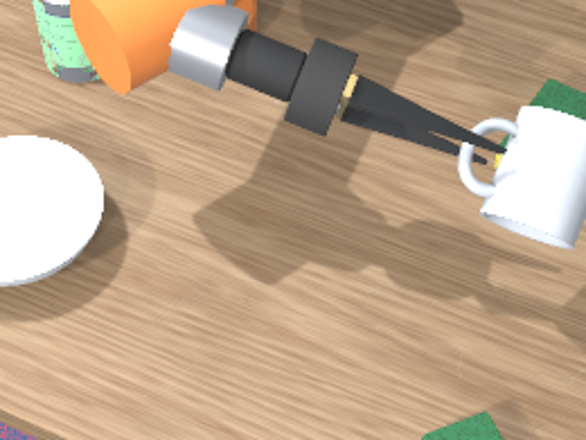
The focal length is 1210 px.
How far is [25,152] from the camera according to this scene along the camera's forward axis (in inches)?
42.98

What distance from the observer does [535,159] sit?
89.8 cm

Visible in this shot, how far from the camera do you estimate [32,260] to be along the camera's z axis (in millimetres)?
1056

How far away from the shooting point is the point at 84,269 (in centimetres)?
105.5

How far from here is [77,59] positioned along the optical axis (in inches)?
45.81

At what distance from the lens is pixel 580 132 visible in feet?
2.933

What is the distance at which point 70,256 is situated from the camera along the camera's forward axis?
1.005 meters
